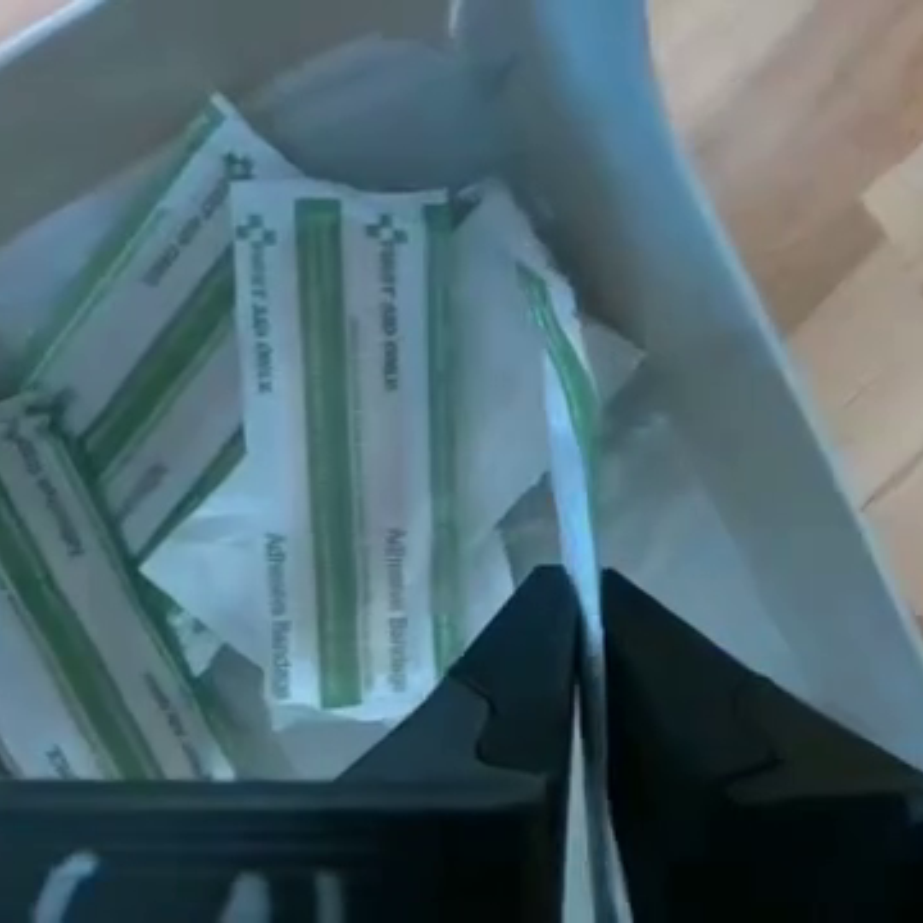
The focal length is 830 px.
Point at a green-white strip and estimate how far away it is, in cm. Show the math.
Position in the image: (332, 447)
Opposite edges: (319, 200), (345, 707)
Apparent span = √((345 - 319)² + (707 - 200)²) = 508 px
Real span ≈ 8.9 cm
Depth = focal length · real span / apparent span = 830 · 8.9 / 508 = 14.5 cm
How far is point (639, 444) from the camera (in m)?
0.164
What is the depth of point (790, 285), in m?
0.166
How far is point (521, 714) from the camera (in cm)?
6.7
